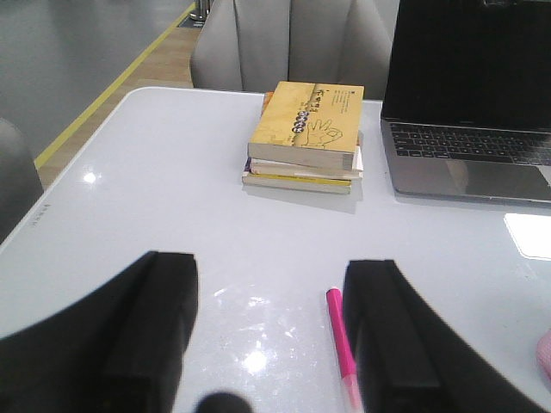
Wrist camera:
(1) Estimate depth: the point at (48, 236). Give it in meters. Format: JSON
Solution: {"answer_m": 0.509}
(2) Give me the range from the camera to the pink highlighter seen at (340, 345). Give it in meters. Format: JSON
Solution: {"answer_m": 0.389}
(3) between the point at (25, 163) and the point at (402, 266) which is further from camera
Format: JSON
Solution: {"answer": "point at (25, 163)"}
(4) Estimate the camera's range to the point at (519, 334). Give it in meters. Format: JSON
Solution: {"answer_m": 0.420}
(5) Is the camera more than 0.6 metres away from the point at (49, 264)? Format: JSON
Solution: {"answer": false}
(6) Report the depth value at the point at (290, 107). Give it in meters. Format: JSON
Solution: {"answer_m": 0.659}
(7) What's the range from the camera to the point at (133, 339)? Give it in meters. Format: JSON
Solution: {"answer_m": 0.081}
